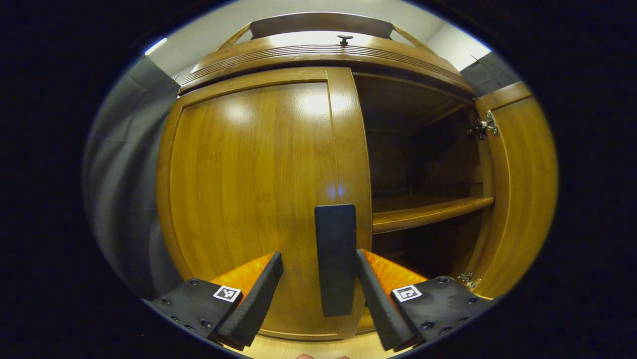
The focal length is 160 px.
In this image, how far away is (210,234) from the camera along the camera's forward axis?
0.14 meters

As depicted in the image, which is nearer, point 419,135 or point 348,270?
point 348,270

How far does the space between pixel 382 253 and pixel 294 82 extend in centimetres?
63.8

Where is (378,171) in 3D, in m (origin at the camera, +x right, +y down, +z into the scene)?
(0.205, -0.039, 0.502)

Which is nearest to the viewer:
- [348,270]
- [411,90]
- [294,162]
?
[348,270]

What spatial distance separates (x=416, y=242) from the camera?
0.45m

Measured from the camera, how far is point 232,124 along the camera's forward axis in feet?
0.48

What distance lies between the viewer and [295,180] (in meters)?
0.15

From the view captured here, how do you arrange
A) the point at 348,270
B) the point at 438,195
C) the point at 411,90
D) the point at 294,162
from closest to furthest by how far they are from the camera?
the point at 348,270
the point at 294,162
the point at 411,90
the point at 438,195

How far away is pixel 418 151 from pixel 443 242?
0.33 metres

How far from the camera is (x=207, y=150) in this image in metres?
0.14

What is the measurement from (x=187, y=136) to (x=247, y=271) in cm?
18.6

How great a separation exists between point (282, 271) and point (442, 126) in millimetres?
478

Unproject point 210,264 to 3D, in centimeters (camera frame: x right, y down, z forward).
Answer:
(-13.2, 11.5, 13.8)

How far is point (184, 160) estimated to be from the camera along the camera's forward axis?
5.59 inches

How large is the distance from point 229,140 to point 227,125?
22 mm

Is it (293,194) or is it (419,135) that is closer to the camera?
(293,194)

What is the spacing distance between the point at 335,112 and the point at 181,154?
0.19m

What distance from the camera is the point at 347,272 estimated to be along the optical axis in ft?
0.39

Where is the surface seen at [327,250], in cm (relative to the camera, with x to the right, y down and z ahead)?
(0.8, 6.3, 11.8)

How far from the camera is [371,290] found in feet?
0.26

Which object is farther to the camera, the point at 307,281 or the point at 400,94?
the point at 400,94

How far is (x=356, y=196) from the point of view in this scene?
14.5 centimetres
